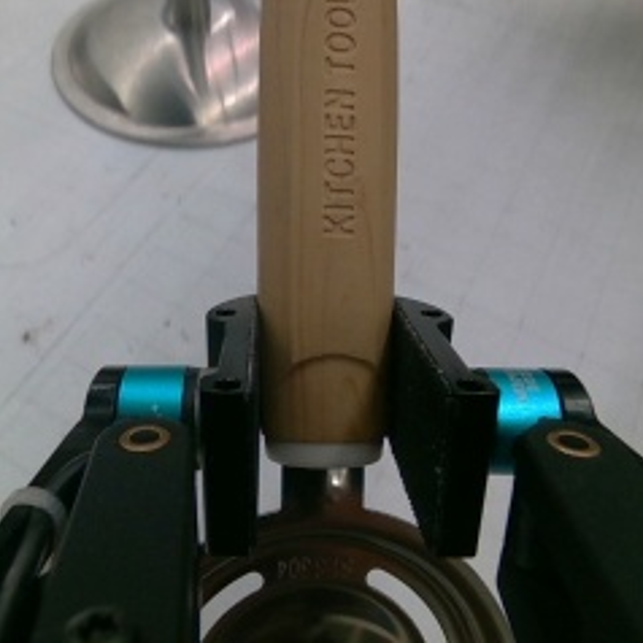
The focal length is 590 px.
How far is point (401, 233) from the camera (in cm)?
25.2
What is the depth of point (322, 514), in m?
0.09
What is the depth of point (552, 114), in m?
0.30
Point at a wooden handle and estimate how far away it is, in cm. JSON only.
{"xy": [328, 41], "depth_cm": 8.9}
